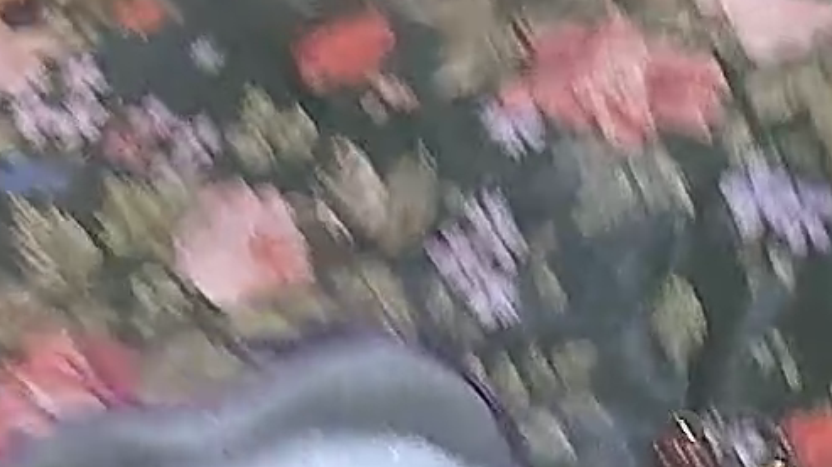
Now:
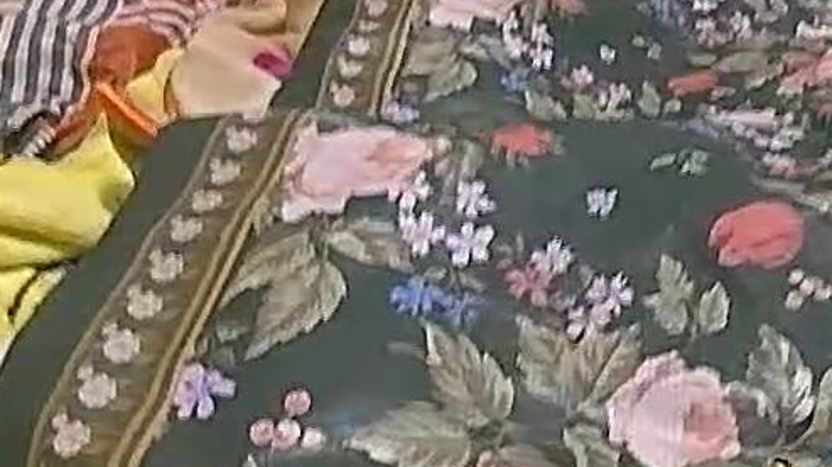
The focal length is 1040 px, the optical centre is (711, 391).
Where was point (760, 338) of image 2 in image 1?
[332, 152]
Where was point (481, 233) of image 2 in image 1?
[90, 108]
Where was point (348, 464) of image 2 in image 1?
out of view
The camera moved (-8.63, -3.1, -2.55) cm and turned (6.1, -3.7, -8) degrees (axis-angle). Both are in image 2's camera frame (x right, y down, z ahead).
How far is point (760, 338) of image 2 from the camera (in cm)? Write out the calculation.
Match in image 1: (332, 152)
Lens distortion: too large to triangulate
Depth by eye ≈ 28.9 cm
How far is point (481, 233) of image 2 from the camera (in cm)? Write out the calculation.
Match in image 1: (90, 108)
Lens distortion: too large to triangulate
Depth by eye ≈ 30.6 cm
